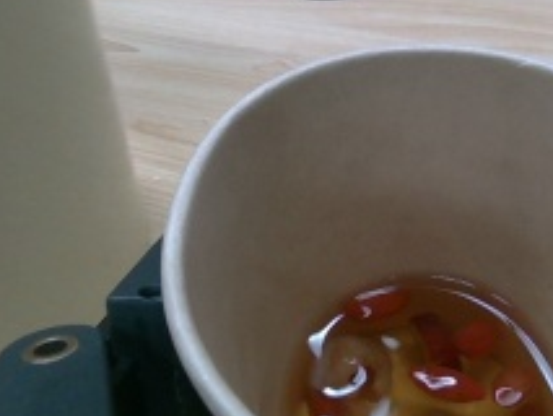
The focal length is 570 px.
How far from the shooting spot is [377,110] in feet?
0.329

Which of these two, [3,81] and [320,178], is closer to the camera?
[320,178]

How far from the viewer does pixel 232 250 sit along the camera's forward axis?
0.290 feet

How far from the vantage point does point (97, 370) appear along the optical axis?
6.6 centimetres

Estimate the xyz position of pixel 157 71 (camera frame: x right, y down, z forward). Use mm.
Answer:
(-54, -64, 277)

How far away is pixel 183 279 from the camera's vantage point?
2.78 inches

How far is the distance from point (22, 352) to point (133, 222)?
0.115 metres

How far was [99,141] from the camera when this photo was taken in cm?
15.9

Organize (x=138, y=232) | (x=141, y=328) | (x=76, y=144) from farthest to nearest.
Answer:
(x=138, y=232), (x=76, y=144), (x=141, y=328)

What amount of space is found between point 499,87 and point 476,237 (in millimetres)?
40

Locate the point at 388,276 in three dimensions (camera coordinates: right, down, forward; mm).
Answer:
(28, 17, 137)

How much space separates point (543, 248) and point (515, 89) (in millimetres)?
34

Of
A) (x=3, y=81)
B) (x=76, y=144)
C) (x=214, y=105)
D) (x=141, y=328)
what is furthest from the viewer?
(x=214, y=105)

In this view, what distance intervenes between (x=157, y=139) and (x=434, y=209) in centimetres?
14.8

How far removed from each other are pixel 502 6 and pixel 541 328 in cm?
23.8

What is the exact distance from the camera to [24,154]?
0.135 meters

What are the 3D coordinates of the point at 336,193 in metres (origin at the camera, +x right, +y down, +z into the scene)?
(0.012, -0.003, 0.110)

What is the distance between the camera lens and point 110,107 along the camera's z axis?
0.166 metres

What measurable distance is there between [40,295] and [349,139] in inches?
3.49

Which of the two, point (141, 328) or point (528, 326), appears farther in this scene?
point (528, 326)

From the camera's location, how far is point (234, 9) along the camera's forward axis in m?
0.318

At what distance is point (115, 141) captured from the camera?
16.8 cm

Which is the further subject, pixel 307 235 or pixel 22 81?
pixel 22 81
